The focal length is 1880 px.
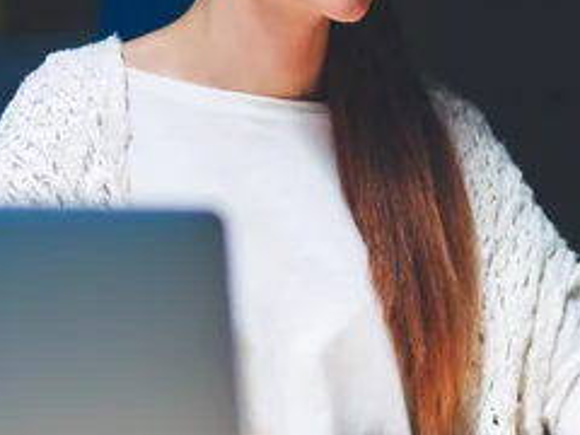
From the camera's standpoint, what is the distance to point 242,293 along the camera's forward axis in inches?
72.4

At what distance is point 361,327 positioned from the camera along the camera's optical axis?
1859mm

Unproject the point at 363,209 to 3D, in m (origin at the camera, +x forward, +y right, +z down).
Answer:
(1.90, 0.07, -0.01)

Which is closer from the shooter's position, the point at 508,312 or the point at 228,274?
the point at 228,274

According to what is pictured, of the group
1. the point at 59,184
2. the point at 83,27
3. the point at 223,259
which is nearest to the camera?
the point at 223,259

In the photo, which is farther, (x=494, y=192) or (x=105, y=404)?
(x=494, y=192)

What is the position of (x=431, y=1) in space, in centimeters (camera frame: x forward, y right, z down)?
(302, 23, -35)

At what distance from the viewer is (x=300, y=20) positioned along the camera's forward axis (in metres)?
1.92

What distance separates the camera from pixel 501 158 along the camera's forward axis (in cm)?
200

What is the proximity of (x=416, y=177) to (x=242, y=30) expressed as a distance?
0.76 feet

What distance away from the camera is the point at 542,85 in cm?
308

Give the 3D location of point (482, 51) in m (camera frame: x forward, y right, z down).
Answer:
(3.05, 0.31, -0.27)

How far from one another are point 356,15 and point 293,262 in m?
0.25

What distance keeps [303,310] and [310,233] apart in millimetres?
87

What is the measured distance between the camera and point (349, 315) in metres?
1.85

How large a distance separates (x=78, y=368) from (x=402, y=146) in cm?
114

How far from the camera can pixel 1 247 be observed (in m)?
0.83

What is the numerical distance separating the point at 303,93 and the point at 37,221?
116 cm

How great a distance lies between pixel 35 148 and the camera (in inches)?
72.4

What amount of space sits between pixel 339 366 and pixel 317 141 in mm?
242

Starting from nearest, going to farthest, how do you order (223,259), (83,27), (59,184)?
1. (223,259)
2. (59,184)
3. (83,27)

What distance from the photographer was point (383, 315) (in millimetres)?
1864

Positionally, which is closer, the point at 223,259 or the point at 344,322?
the point at 223,259
